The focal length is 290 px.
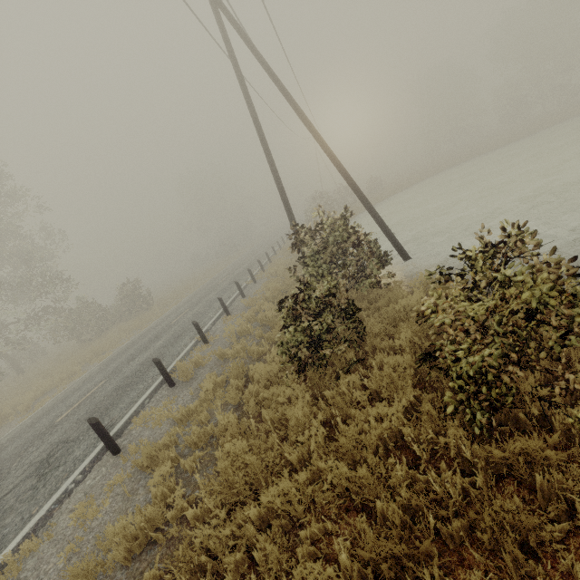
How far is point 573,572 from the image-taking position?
242 centimetres

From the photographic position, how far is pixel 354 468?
4.11 metres

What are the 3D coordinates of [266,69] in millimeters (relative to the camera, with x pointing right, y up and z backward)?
(-786, 7508, -9867)

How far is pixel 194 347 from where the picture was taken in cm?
1149

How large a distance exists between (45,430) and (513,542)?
12099mm

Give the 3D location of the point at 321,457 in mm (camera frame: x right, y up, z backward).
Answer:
(474, -2536, -4398)

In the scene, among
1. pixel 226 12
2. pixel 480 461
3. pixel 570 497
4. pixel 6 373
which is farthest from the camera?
pixel 6 373

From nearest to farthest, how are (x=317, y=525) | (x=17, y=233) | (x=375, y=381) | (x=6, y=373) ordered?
(x=317, y=525) → (x=375, y=381) → (x=17, y=233) → (x=6, y=373)

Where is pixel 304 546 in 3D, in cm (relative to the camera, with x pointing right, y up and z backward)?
(17, -289, -326)

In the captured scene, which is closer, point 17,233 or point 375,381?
point 375,381

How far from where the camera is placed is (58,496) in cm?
595

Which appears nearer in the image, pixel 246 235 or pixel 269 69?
pixel 269 69

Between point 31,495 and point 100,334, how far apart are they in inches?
830

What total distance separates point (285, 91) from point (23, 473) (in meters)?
13.4

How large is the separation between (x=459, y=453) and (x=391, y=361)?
191cm

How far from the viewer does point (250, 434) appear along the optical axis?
5.48 meters

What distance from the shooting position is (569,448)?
3.25 m

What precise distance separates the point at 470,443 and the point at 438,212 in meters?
16.4

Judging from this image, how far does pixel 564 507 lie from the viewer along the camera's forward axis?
267 cm

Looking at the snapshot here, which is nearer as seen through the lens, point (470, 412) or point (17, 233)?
point (470, 412)

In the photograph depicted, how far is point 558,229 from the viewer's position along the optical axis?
8.52 meters

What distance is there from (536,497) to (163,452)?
18.3 ft

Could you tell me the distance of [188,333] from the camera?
43.4ft
